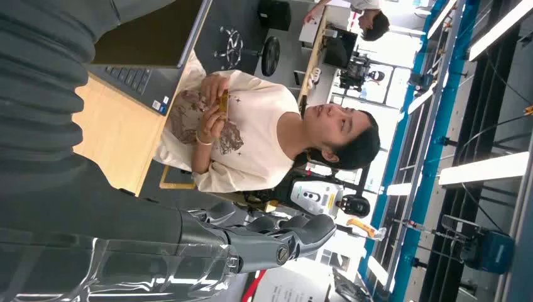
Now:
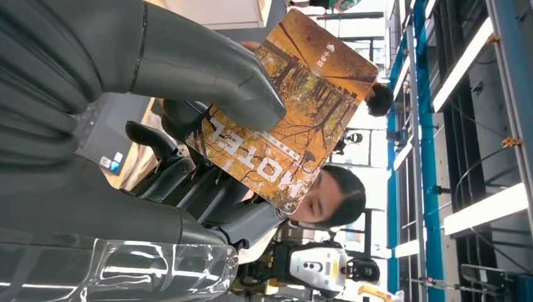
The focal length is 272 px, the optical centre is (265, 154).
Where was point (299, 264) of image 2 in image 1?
[300, 192]
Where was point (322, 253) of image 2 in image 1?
[322, 186]
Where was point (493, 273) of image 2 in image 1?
[468, 226]
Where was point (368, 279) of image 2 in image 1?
[358, 213]
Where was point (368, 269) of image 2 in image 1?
[359, 205]
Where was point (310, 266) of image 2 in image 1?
[309, 195]
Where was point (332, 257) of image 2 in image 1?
[331, 191]
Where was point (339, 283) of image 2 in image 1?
[331, 213]
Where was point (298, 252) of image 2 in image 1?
[300, 182]
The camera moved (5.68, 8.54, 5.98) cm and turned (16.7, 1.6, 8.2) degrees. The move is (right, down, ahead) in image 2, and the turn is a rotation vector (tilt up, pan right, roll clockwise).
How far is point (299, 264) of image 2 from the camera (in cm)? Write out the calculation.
Same point in image 1: (300, 192)
Lens distortion: small
Without the rotation = (300, 192) rotated by (-16.7, -1.6, -8.2) degrees = (306, 273)
Parallax in y = 273 − 264 = 9 px, too small to triangulate
Depth ≈ 186.1 cm
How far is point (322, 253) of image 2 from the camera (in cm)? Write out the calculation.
Same point in image 1: (322, 186)
Lens distortion: small
Without the rotation = (322, 186) rotated by (-16.7, -1.6, -8.2) degrees = (328, 262)
Parallax in y = 262 − 253 = 9 px, too small to triangulate
Depth ≈ 185.9 cm
